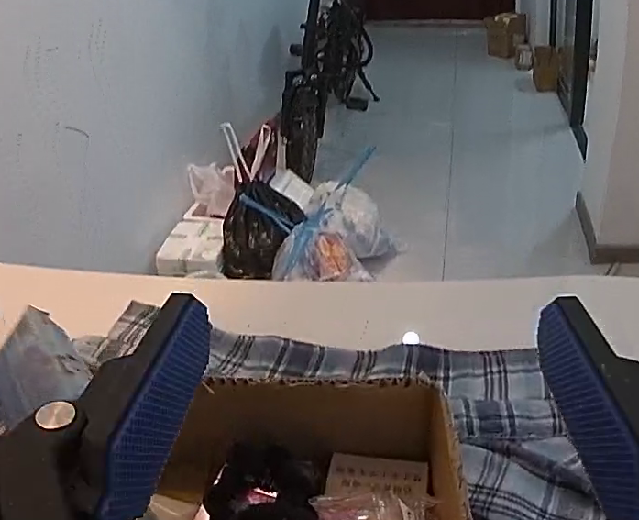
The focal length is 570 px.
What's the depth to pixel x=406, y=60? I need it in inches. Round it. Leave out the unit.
123
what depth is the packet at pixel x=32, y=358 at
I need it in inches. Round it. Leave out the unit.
8
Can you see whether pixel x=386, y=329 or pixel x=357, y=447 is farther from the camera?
pixel x=386, y=329
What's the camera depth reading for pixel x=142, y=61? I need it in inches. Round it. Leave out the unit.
55
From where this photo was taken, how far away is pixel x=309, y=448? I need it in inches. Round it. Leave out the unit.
12
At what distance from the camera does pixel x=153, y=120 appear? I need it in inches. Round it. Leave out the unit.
59
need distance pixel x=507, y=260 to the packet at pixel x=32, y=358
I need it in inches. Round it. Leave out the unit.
63
